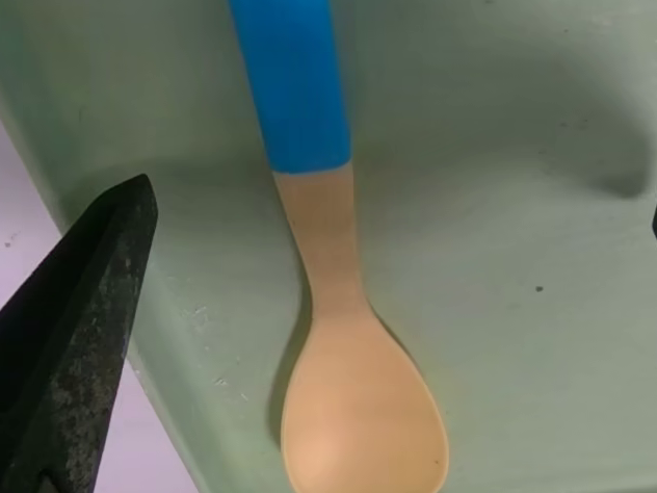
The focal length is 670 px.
distance from the point at (303, 489) to the blue handle at (284, 33)	11.9 centimetres
distance from the point at (632, 196) to the point at (360, 122)	5.7 centimetres
distance from the point at (344, 187) to the point at (611, 212)	5.7 centimetres
distance from the point at (449, 183) to the point at (260, 81)	4.6 centimetres
sensor-to-blue handle at (284, 33) distance	9.9 centimetres
the point at (260, 81) depth value	10.5 centimetres
